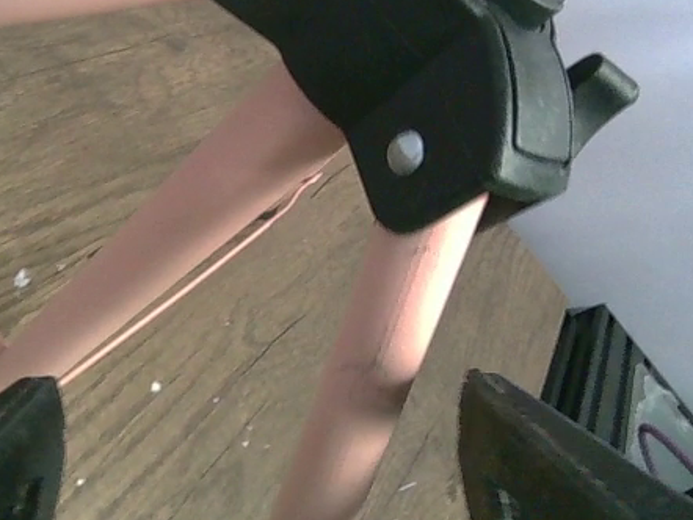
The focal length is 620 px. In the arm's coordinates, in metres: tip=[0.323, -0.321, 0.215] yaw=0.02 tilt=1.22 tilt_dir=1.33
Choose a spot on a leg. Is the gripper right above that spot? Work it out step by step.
Leg: at (409, 270)
Going straight down, the gripper lands: below the picture
Error right in the picture: about 0.003 m
Error up in the picture: about 0.011 m
Picture right, in the arm's axes = (cos(yaw), sin(yaw)) = (cos(0.02), sin(0.02)) = (1.000, 0.020)
Picture up, in the arm's axes = (-sin(yaw), cos(yaw)) = (-0.020, 1.000)
Move = error right * picture right + error up * picture up = 0.003 * (1.000, 0.020) + 0.011 * (-0.020, 1.000) = (0.003, 0.011) m
Goal = tip + move = (0.323, -0.321) + (0.003, 0.011) = (0.326, -0.310) m
Length of the move = sqrt(0.003^2 + 0.011^2) = 0.011 m
Lined up (within 0.02 m)? 0.011 < 0.02, so yes
